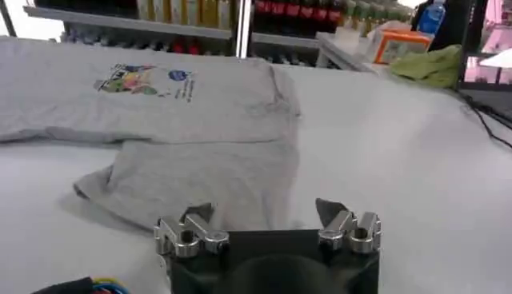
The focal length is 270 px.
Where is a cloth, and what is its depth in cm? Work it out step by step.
Location: (430, 67)
Edges: (424, 53), (430, 85)
Apparent span = √((430 − 424)² + (85 − 53)²) = 33 px
Physical span ≈ 8.4 cm
Depth = focal length × physical span / apparent span = 270 × 8.4 / 33 = 68.7 cm
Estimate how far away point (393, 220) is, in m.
0.253
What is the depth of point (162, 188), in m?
0.244
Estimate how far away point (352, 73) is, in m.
0.673
